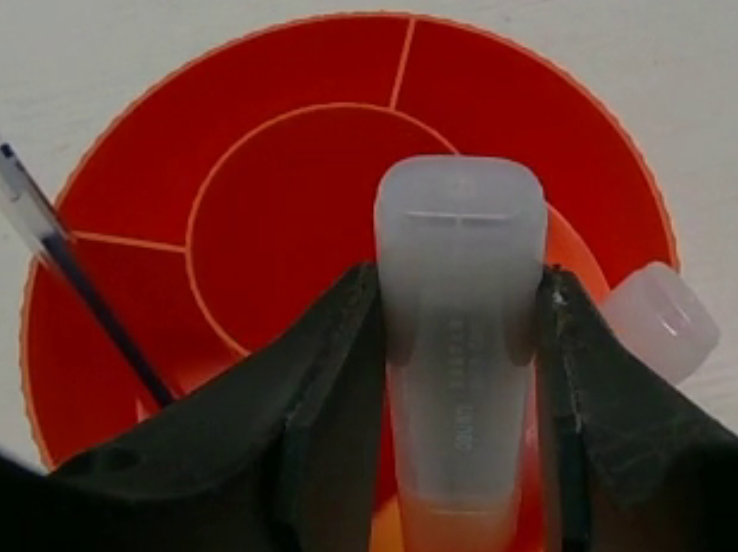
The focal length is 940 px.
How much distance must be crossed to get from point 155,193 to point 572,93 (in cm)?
10.9

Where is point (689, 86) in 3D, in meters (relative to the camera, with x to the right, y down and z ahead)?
(0.117, -0.069, 0.327)

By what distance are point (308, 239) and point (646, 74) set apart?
16.6 cm

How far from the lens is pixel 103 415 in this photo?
9.24 inches

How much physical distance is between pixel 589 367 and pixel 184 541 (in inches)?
2.13

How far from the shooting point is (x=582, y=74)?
33.5cm

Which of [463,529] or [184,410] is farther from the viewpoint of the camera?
[463,529]

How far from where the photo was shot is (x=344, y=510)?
0.106 meters

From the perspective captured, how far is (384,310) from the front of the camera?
0.446ft

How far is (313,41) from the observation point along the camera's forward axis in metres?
0.244

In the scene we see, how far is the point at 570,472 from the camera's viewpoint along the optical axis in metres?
0.070

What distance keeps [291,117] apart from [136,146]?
0.180 ft

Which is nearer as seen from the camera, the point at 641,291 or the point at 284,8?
the point at 641,291

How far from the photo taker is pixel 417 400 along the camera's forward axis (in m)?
0.149

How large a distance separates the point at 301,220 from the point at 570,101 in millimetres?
72

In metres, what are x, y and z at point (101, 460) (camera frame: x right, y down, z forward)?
(-0.021, 0.015, 0.079)

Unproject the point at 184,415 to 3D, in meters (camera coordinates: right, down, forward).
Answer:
(-0.017, 0.013, 0.092)

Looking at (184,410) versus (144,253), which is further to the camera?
(144,253)

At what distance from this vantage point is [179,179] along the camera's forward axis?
9.91 inches

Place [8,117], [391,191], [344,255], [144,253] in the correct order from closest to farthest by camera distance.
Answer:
[391,191], [144,253], [344,255], [8,117]

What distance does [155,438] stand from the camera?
85mm

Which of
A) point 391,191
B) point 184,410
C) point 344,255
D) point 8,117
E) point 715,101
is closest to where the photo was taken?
point 184,410
